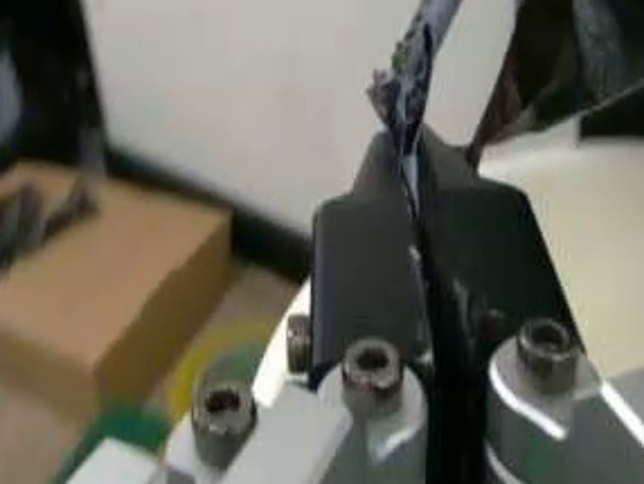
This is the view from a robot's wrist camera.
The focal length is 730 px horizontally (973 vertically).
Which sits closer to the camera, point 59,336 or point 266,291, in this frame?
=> point 59,336
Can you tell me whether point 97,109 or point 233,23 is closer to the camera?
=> point 233,23
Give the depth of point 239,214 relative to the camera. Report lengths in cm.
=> 76.3 centimetres
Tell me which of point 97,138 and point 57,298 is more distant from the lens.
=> point 97,138
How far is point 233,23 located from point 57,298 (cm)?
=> 24.6 centimetres
